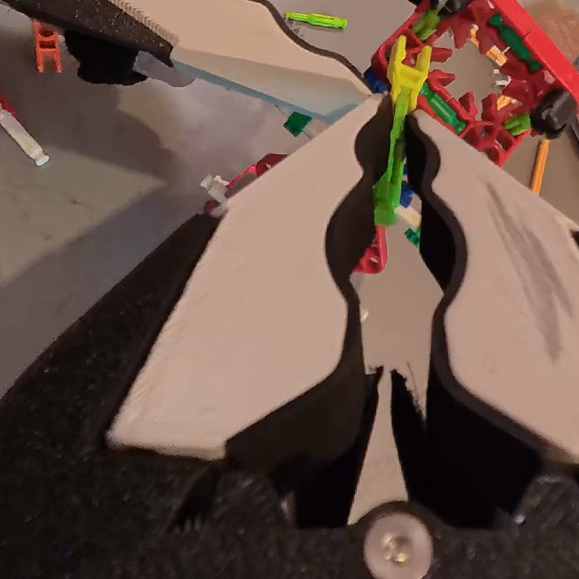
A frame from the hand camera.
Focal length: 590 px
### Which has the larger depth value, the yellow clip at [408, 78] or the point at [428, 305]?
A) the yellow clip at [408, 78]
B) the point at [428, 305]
B)

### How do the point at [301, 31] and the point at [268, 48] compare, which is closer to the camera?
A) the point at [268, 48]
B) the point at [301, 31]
A)

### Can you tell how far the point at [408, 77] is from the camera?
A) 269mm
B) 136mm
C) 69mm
B)

